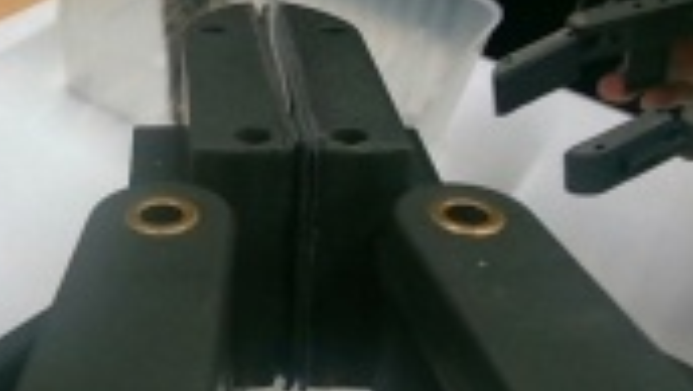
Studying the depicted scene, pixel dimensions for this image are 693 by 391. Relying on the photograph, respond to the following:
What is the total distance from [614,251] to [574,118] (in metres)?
0.127

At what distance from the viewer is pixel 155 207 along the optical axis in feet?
0.257

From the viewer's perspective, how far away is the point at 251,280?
89 millimetres

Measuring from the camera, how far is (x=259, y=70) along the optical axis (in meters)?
0.102

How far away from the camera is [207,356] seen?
6.1 cm

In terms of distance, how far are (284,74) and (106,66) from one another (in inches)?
16.25

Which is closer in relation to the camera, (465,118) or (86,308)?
(86,308)

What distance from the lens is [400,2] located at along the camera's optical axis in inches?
20.82

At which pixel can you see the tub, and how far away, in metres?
(400, 18), 0.534 metres

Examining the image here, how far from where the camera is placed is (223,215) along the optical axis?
7.7 cm

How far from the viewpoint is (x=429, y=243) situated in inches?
3.06

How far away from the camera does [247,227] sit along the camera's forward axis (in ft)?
0.288

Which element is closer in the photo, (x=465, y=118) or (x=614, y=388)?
(x=614, y=388)

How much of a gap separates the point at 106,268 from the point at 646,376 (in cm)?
4.0

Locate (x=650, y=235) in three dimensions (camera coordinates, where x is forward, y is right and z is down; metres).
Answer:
(0.533, 0.169, 0.021)

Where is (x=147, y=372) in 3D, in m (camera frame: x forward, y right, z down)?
(0.059, -0.014, 0.012)

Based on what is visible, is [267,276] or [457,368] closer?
[457,368]
